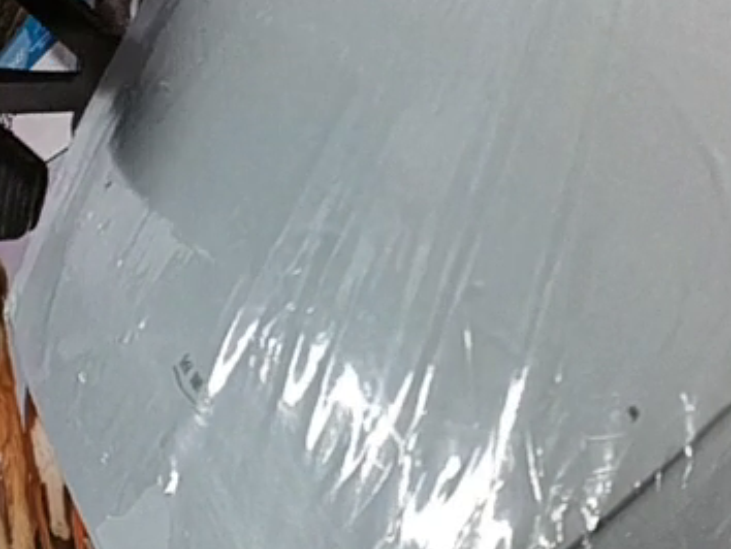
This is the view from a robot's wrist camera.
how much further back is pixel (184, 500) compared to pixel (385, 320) I'd say 2.9 centimetres.
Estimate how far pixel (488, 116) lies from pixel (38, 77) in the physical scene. ~13.9 centimetres
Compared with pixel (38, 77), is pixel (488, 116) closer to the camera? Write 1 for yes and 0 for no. 1
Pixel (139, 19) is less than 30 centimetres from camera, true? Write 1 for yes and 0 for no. 1
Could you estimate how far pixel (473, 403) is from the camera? The depth is 8.3 centimetres.
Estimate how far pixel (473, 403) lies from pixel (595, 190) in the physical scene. Close to 2.9 centimetres.
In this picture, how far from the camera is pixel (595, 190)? About 7.5 centimetres from the camera.
